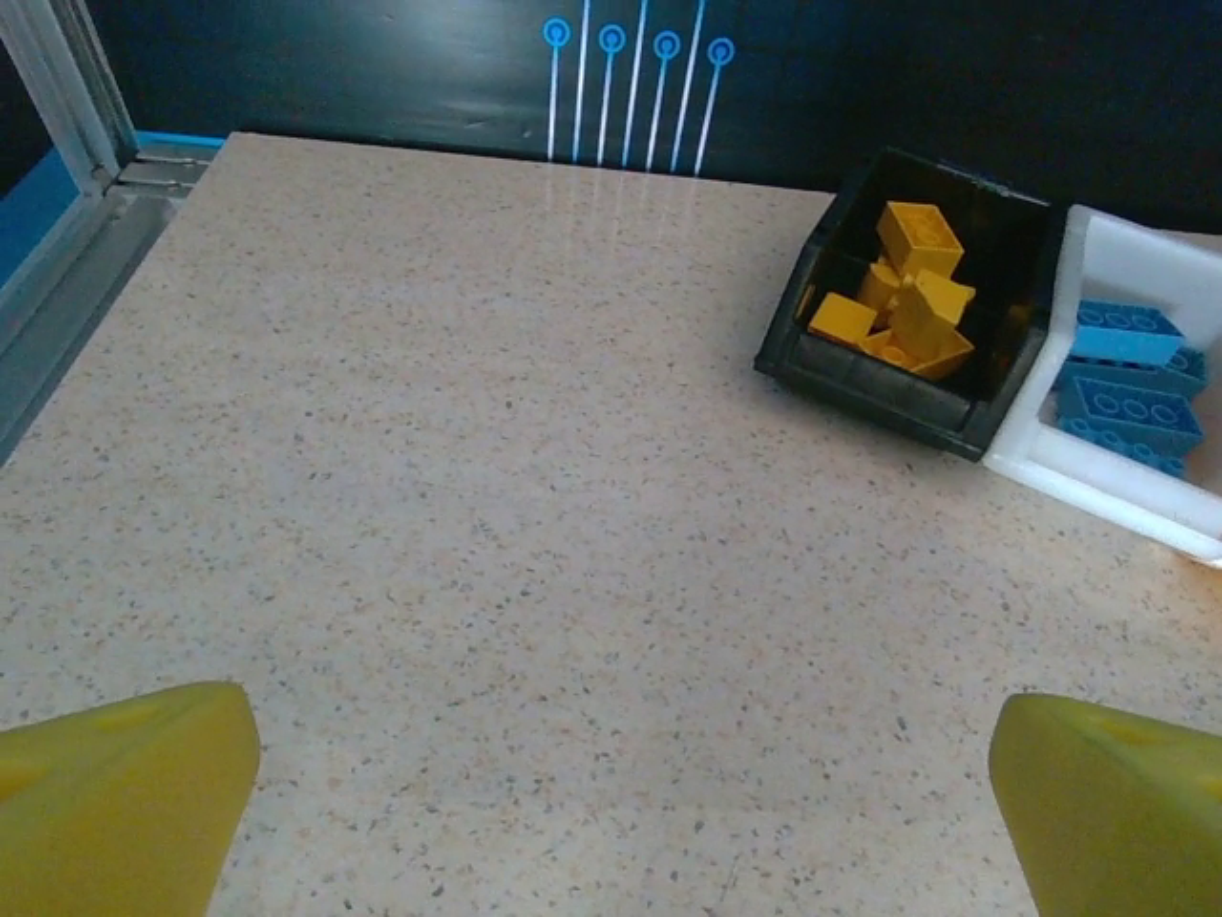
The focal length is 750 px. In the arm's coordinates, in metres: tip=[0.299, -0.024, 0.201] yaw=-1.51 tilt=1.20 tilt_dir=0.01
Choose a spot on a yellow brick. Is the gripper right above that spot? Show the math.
Yellow brick: pixel (913, 230)
Where the gripper would land: below the image
Error right in the image ≈ 0.189 m
Error up in the image ≈ 0.356 m
Image right, in the arm's axes = (cos(yaw), sin(yaw)) = (cos(-1.51), sin(-1.51)) = (0.061, -0.998)
Image up, in the arm's axes = (-sin(yaw), cos(yaw)) = (0.998, 0.061)
Move = error right × image right + error up × image up = 0.189 × (0.061, -0.998) + 0.356 × (0.998, 0.061) = (0.367, -0.167) m
New position = tip + move = (0.299, -0.024) + (0.367, -0.167) = (0.666, -0.191) m
Distance to move = √(0.367² + (-0.167)²) = 0.403 m
Lined up (within 0.02 m)? 0.403 ≥ 0.02, so no
